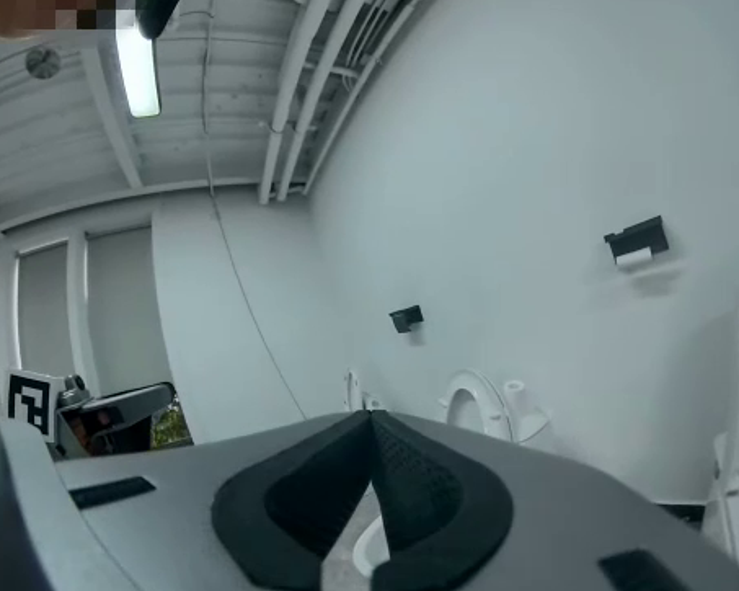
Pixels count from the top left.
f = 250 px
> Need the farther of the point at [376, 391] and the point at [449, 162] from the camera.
point at [376, 391]
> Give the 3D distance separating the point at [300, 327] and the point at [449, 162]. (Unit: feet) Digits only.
5.9
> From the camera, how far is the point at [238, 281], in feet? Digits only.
6.8
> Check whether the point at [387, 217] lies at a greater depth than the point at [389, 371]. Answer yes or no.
No
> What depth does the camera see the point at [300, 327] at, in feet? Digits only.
7.3
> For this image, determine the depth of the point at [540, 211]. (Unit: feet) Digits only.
2.4
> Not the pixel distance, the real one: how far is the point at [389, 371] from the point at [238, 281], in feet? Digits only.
5.0
